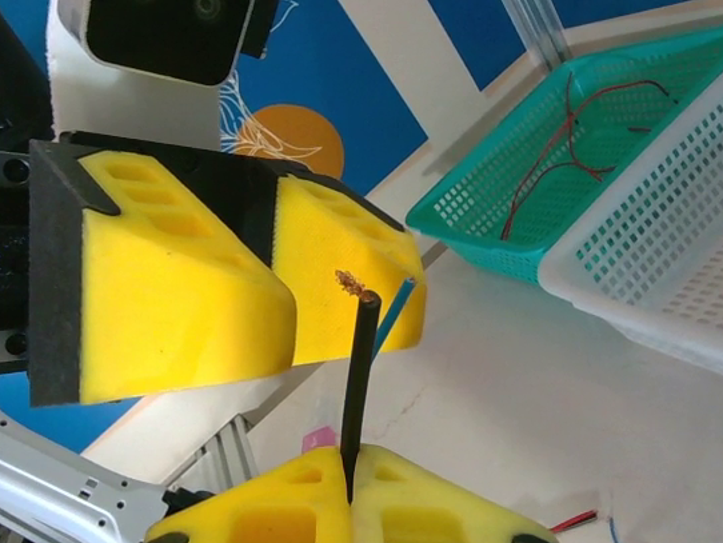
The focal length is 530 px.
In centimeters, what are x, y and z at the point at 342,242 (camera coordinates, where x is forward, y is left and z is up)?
(13.4, 0.5, 0.7)

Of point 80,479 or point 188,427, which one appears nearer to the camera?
point 80,479

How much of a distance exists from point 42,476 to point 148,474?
0.40m

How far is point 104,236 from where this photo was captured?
3.37 inches

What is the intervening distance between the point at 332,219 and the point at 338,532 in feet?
0.29

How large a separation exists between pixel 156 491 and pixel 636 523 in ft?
1.24

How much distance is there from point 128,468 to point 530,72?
0.86 metres

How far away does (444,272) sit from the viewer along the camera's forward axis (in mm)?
745

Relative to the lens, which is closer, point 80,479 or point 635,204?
point 80,479

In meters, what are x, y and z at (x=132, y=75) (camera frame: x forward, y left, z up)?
(0.145, 0.064, 0.055)

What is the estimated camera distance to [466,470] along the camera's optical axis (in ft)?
1.57

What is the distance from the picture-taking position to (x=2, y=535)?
900mm

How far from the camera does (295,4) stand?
26.43 inches

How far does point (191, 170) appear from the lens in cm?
15.2

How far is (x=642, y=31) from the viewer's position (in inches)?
27.12

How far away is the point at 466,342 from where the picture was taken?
610 mm

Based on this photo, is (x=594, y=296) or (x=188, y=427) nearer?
(x=594, y=296)

